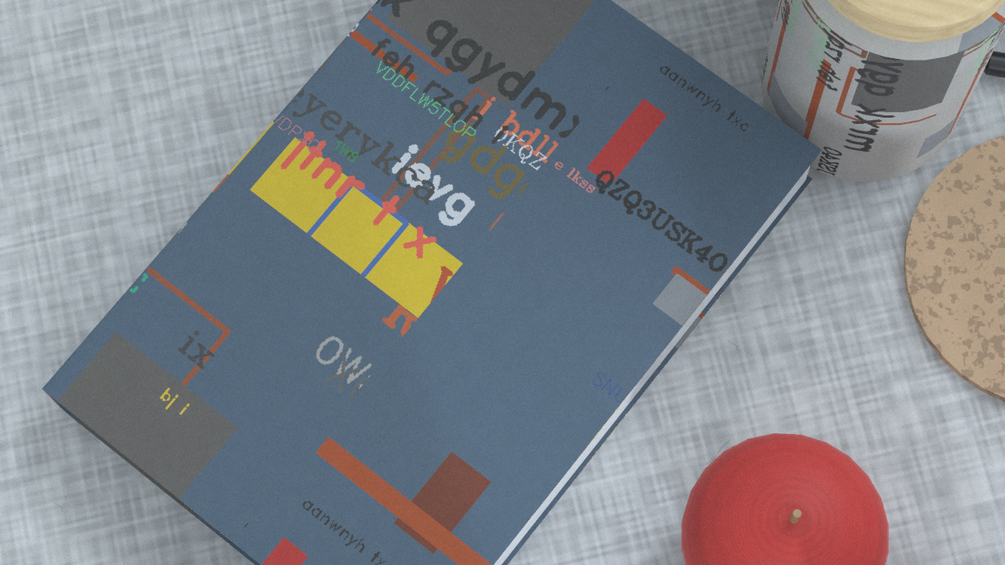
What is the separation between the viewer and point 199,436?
2.329ft

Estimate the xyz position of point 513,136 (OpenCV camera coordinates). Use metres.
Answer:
(0.004, -0.049, 0.736)

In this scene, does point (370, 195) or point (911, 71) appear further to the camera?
point (370, 195)

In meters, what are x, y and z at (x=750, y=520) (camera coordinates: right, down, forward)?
(0.075, 0.073, 0.669)

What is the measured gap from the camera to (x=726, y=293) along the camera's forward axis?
75.0 centimetres

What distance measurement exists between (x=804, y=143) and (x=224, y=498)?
0.224m

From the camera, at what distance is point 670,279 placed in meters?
0.721

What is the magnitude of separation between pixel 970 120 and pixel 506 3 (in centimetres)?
16.7

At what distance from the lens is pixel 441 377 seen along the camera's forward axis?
2.341 ft

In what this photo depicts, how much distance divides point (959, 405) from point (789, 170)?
9.8cm

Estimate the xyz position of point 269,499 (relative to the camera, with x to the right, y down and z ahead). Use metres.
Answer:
(-0.075, 0.069, 0.704)

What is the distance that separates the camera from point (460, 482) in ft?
2.308

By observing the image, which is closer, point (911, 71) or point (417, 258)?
point (911, 71)

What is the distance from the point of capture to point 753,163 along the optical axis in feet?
2.399

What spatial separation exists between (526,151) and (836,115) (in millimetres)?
104

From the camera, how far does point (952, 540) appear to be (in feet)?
2.376

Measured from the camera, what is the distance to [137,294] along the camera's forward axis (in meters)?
0.724

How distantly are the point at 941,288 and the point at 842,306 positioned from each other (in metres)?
0.034

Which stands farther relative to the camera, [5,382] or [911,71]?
[5,382]

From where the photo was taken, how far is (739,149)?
73.3 centimetres

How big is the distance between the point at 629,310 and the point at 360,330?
0.088 meters
